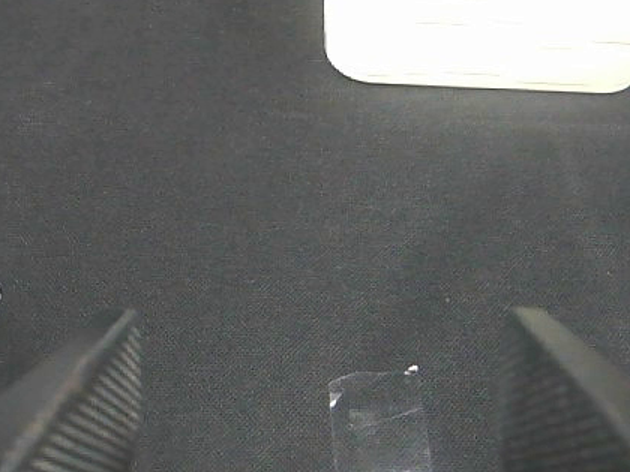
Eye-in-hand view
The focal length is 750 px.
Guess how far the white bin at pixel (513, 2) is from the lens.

16.3 inches.

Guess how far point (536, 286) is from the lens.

15.8 inches.

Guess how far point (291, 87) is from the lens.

18.7 inches.

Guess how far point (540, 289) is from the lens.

15.7 inches.

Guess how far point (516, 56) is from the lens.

17.8 inches.

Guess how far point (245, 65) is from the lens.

19.1 inches.

